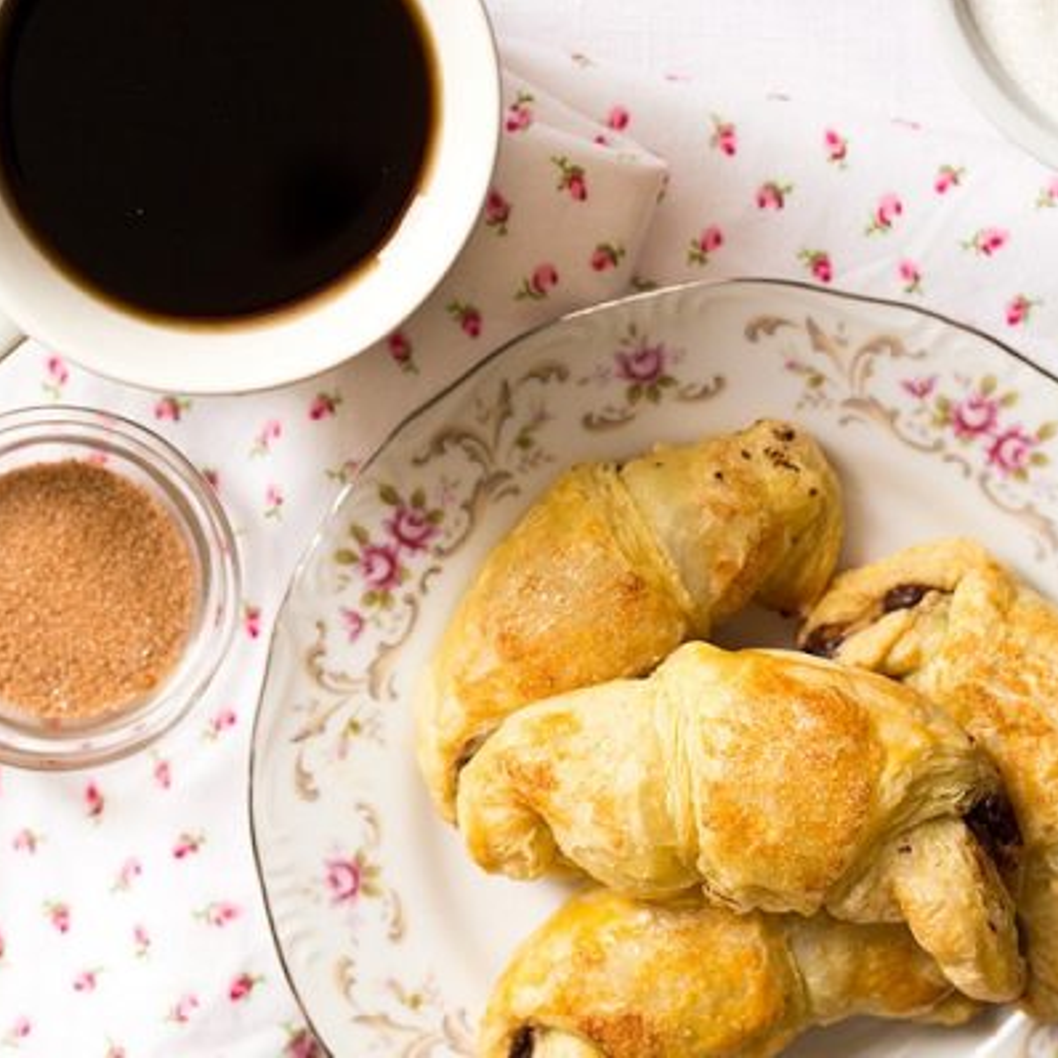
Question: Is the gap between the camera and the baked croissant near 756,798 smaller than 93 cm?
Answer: yes

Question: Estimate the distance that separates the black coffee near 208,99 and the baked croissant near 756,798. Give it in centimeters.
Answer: 15.9

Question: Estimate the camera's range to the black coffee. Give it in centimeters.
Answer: 60.6

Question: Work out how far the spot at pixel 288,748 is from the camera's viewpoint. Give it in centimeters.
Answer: 64.8

